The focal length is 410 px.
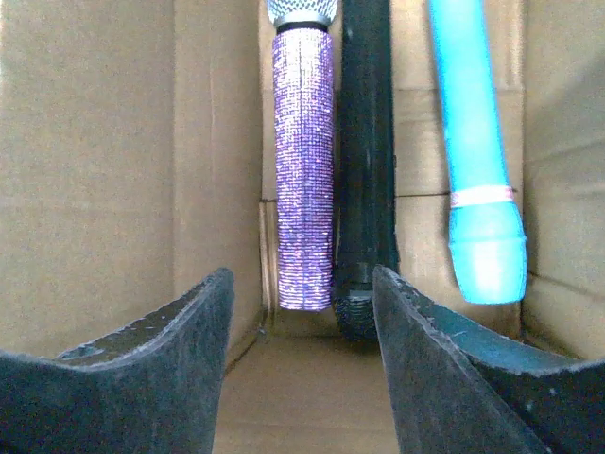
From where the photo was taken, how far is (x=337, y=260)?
0.864ft

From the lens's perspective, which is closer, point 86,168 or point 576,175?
point 86,168

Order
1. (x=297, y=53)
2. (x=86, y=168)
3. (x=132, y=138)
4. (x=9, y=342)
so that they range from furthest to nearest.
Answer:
(x=297, y=53) > (x=132, y=138) > (x=86, y=168) > (x=9, y=342)

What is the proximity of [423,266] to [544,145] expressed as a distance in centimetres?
11.1

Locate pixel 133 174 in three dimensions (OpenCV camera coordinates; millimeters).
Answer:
(-71, -22, 172)

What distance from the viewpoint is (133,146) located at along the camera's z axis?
0.171m

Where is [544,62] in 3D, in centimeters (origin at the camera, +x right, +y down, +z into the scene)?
(15.2, -10.3, 25.2)

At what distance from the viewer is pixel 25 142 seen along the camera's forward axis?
0.408ft

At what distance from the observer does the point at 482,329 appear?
8.7cm

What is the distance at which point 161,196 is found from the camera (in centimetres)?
19.0

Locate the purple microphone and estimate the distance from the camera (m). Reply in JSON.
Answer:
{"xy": [303, 161], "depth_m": 0.259}

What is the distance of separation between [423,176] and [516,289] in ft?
0.337

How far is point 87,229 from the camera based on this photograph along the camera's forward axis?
0.149 m

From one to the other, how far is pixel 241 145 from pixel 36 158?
0.508ft

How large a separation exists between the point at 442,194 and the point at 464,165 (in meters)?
0.050

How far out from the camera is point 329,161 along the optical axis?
0.264m

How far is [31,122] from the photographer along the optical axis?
126 millimetres

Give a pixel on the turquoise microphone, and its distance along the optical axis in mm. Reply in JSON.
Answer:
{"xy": [476, 170], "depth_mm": 246}

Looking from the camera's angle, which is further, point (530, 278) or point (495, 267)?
point (530, 278)
